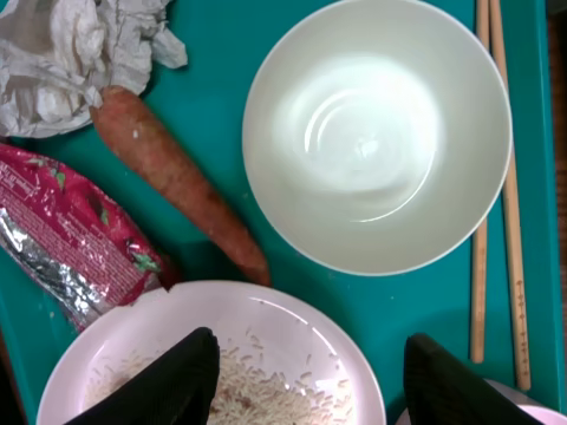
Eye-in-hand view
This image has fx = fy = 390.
> how far away is the spot at pixel (x=470, y=83) from the spot at pixel (x=467, y=170)
[A] 11.4 cm
[B] 4.0 cm
[C] 6.7 cm
[D] 2.3 cm
B
> How far does the camera sit from the spot at pixel (x=62, y=198)?
[A] 39.1 cm
[B] 18.5 cm
[C] 26.9 cm
B
> Next: the spot at pixel (x=207, y=56) or the spot at pixel (x=259, y=151), which is closer to the camera?
[A] the spot at pixel (x=259, y=151)
[B] the spot at pixel (x=207, y=56)
A
